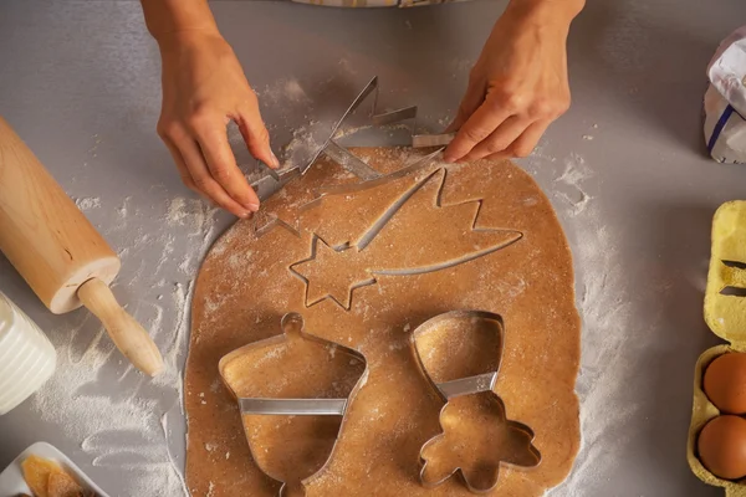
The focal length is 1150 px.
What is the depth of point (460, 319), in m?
0.971
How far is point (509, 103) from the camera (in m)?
0.930
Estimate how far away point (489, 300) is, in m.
0.975
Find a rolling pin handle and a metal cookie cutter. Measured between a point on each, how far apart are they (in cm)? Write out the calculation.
Rolling pin handle: pixel (121, 327), depth ≈ 93.9 cm
Metal cookie cutter: pixel (471, 389), depth ≈ 93.1 cm
Difference across the image ≈ 29.0 cm
Depth difference = 93.9 - 93.1 = 0.8 cm
Distance = √(difference across the image² + depth difference²) = √(29.0² + 0.8²) = 29.0 cm
